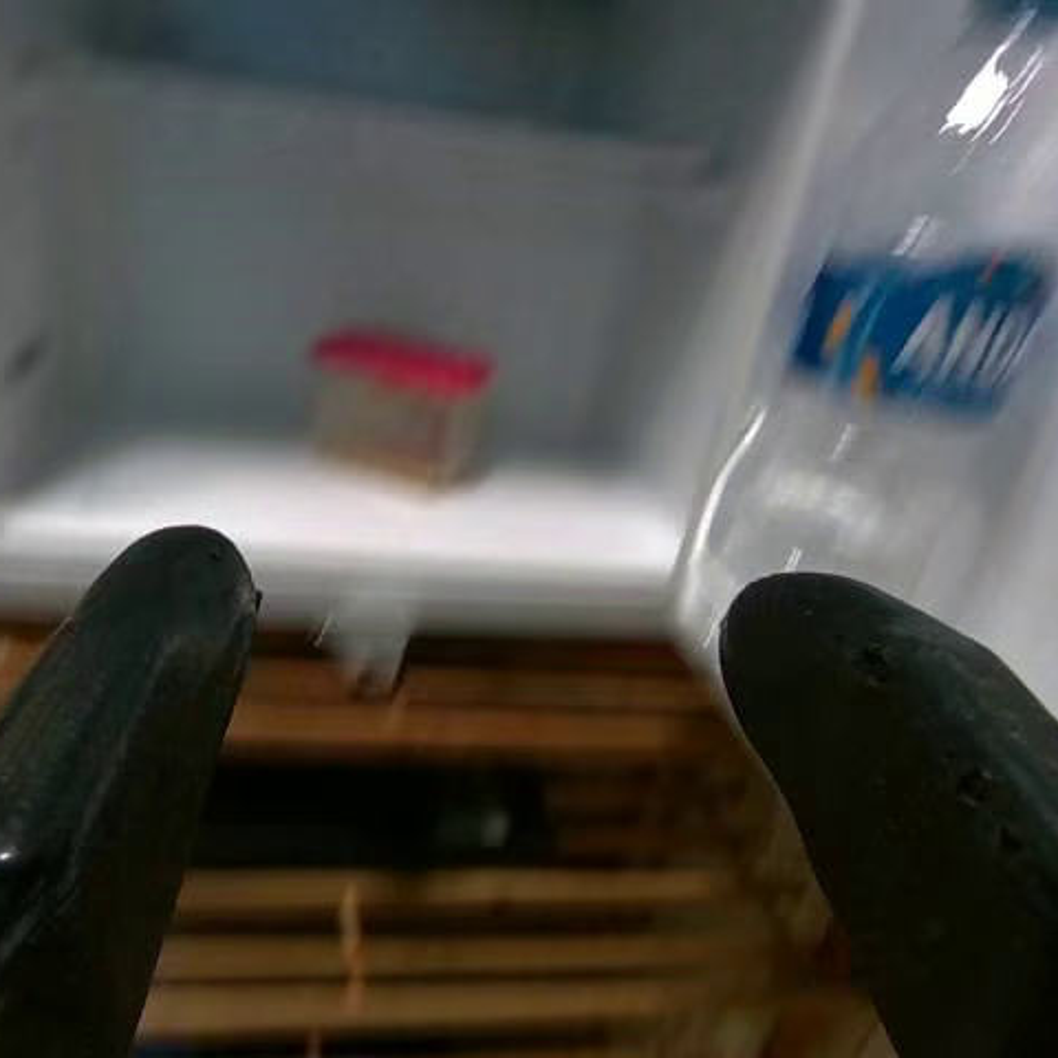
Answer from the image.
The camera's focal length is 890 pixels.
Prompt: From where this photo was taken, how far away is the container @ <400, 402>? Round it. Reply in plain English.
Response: Estimated at 47 centimetres.

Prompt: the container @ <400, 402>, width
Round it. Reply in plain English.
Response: About 9 centimetres, judging by the image.

